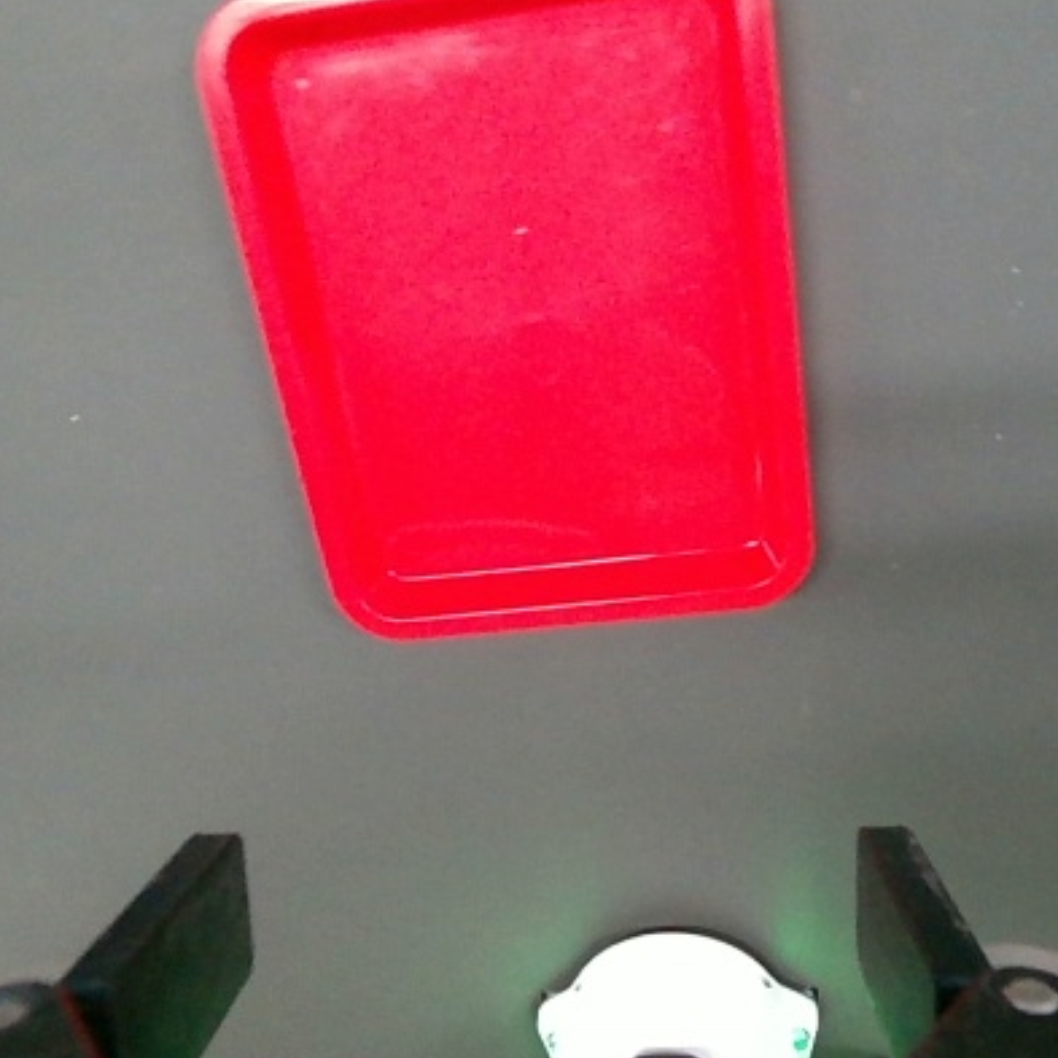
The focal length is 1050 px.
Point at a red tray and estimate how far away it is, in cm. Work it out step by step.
Pixel: (502, 162)
Endpoints: (267, 338), (790, 251)
Size in pixels = sqrt((790 - 267)^2 + (338 - 251)^2) = 530 px
Actual size ≈ 26.7 cm
Depth = focal length * actual size / size in pixels = 1050 * 26.7 / 530 = 52.9 cm
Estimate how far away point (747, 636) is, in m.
0.604
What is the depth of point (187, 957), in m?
0.130
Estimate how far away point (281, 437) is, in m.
0.579
